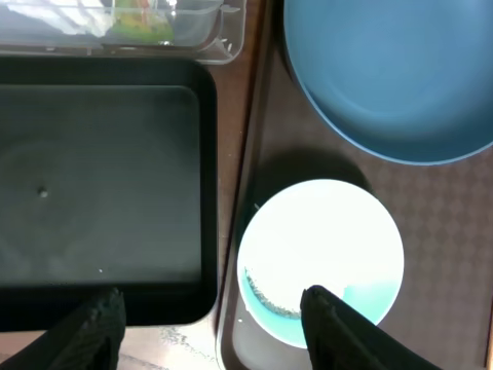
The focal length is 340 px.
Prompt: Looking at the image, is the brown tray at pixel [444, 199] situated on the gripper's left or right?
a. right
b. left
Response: a

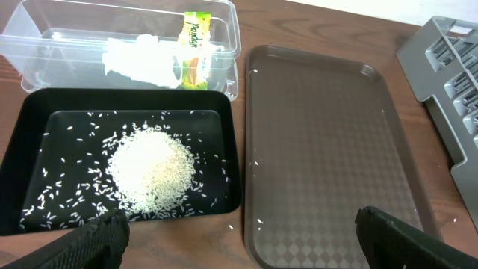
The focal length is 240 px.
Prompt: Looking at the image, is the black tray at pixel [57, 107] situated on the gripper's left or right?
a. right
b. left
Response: b

